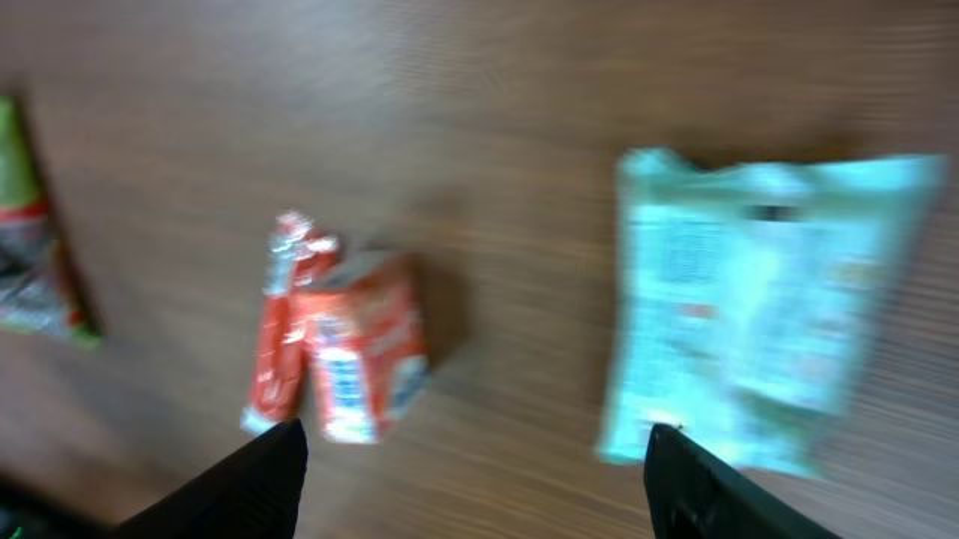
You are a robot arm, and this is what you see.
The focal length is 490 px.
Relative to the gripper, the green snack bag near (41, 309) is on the left.
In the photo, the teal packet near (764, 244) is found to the right of the gripper.
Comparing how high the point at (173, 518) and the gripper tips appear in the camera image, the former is lower.
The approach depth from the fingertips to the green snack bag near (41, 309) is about 20.0 cm.
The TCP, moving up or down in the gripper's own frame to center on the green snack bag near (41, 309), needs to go 8.3 cm down.
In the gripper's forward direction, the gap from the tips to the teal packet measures 6.7 cm.
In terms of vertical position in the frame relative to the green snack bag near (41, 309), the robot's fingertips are further down.
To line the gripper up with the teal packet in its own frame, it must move 1.6 cm up.
